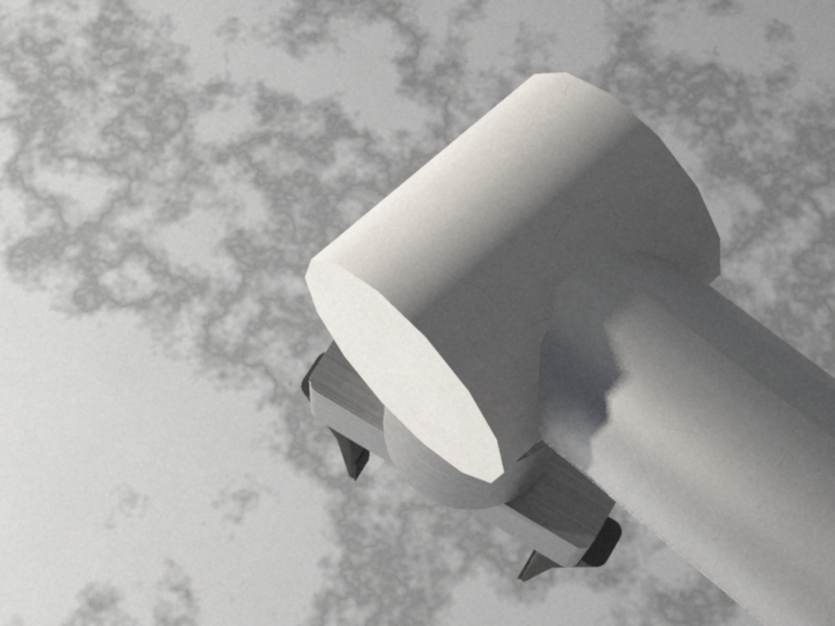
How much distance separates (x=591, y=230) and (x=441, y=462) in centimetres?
11.2

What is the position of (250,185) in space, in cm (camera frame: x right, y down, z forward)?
(-8.5, -6.5, 92.0)

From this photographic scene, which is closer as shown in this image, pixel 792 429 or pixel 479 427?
pixel 792 429

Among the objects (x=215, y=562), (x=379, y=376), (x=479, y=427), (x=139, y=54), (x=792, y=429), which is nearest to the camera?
(x=792, y=429)

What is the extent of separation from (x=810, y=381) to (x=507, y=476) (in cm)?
13.1

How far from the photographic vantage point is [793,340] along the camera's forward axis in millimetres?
884

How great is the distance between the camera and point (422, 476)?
0.467m

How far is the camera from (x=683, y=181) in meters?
0.355

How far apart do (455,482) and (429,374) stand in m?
0.112

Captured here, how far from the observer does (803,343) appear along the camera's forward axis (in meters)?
0.883

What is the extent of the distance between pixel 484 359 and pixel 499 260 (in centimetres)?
1.9

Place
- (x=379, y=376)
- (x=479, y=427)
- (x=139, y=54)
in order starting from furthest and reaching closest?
(x=139, y=54) → (x=379, y=376) → (x=479, y=427)

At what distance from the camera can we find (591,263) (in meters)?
0.346

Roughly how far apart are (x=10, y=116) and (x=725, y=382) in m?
0.675

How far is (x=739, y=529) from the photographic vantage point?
1.063ft

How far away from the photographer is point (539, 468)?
468mm

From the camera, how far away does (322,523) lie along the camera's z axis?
33.24 inches

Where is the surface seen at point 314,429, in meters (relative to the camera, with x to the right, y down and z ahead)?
(-0.050, 0.056, 0.864)

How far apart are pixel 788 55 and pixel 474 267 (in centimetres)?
65.2

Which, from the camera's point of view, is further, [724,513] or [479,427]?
[479,427]

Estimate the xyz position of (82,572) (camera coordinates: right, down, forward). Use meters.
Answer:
(-0.156, 0.121, 0.834)

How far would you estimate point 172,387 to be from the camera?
2.865 feet

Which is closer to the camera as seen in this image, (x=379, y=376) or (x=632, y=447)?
(x=632, y=447)
